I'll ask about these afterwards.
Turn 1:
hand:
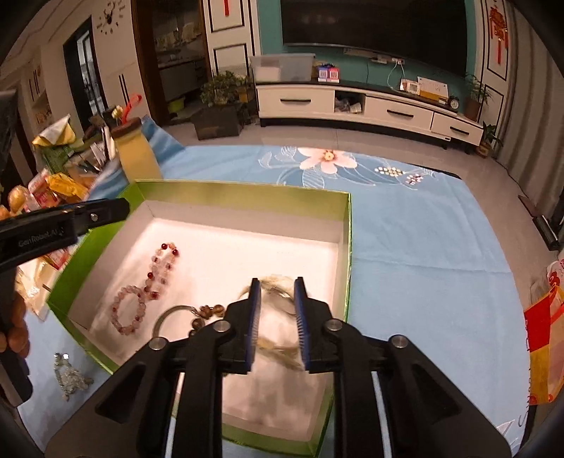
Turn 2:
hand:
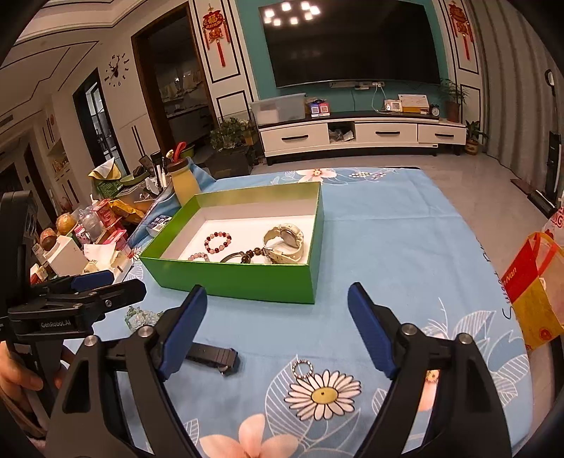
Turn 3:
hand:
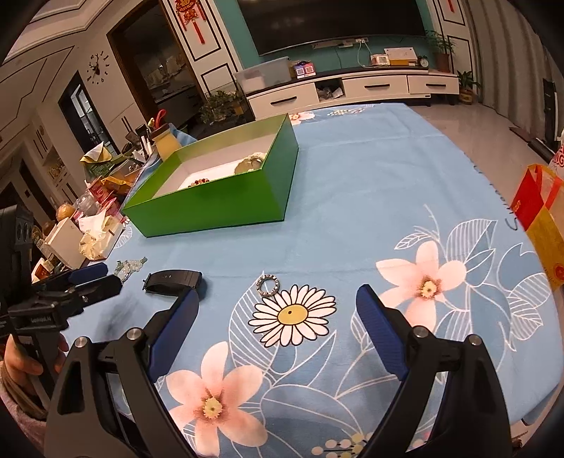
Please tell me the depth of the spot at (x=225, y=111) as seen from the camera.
1.87 m

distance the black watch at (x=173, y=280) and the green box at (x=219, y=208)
0.11 m

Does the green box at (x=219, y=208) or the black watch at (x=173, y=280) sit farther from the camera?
The green box

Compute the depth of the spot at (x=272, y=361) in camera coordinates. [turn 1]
0.16 m

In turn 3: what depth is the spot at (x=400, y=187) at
0.24 m

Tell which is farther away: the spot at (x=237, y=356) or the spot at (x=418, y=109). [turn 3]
The spot at (x=418, y=109)

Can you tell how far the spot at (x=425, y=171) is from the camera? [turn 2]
1.45 m

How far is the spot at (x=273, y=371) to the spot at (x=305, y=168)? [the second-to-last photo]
1.76 m

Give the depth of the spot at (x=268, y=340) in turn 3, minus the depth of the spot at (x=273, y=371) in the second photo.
-0.04 m

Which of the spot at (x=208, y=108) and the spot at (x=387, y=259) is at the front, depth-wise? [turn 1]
The spot at (x=387, y=259)

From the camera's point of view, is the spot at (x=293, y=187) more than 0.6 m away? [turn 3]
No

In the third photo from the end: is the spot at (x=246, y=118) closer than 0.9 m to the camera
No

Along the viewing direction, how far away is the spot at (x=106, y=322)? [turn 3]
0.23 m

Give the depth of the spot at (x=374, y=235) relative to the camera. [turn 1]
0.25 m

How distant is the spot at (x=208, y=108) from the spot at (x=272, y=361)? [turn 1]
1.94 m

